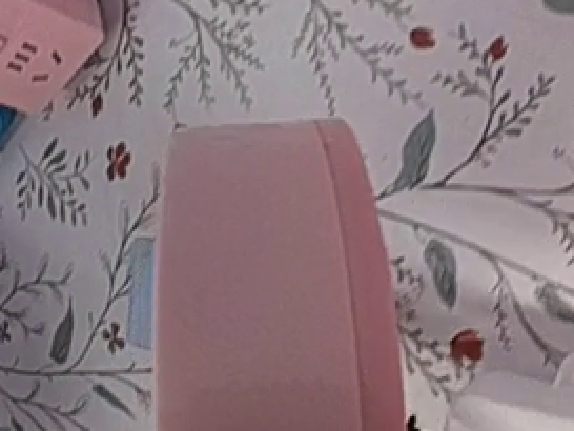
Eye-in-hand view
The distance from the camera to pixel (488, 366) is 22.3 cm.
In this image, the depth of pixel (123, 108) is roughly 31.5 cm.
The camera is separated from pixel (83, 358) by 32.6 cm.
